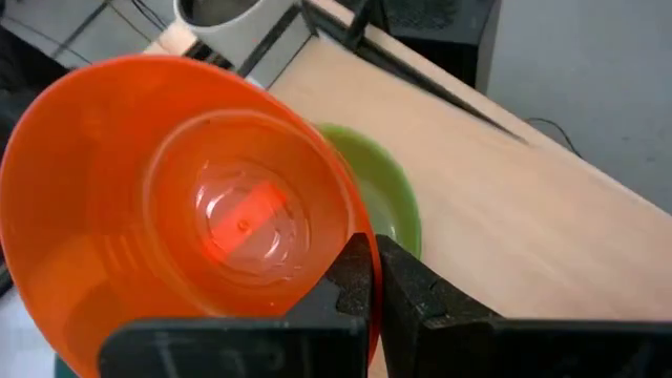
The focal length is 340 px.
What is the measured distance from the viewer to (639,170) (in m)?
1.045

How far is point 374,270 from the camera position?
0.083 meters

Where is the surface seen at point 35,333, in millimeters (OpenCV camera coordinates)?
(-419, 197, 463)

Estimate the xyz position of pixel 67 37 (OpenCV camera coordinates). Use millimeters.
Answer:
(-1746, -988, 2158)

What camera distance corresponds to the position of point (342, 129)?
17.5 cm

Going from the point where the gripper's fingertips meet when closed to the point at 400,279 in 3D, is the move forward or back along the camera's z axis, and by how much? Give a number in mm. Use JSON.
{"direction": "back", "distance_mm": 37}

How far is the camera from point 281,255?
0.481 feet

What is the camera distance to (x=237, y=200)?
14.9 cm

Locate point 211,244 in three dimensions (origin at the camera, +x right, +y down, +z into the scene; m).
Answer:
(-0.058, 0.024, 0.153)

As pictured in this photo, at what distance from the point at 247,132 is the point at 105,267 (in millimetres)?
85

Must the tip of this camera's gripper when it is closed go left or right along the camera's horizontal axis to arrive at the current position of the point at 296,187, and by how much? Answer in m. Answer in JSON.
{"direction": "left", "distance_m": 0.028}

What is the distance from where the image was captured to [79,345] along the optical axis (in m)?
0.126

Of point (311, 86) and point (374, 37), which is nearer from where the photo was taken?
point (311, 86)

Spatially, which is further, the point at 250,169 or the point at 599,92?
the point at 599,92

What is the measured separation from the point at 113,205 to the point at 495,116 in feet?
1.137

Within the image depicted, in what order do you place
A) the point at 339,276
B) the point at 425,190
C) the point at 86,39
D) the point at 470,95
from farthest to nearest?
1. the point at 86,39
2. the point at 470,95
3. the point at 425,190
4. the point at 339,276

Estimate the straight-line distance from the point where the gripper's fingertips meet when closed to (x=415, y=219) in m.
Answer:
0.052

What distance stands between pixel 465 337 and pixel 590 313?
17.0cm

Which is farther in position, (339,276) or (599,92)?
(599,92)

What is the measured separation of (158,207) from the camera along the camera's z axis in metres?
0.152

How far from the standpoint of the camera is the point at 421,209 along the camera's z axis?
204mm

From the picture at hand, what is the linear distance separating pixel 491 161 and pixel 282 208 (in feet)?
0.423

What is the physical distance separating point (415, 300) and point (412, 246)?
0.307 feet

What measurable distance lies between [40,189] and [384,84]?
0.198m

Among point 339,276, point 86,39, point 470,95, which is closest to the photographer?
point 339,276

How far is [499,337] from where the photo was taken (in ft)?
0.112

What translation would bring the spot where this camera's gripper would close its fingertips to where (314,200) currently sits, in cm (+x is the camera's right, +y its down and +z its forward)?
(-2.0, -1.5, 3.0)
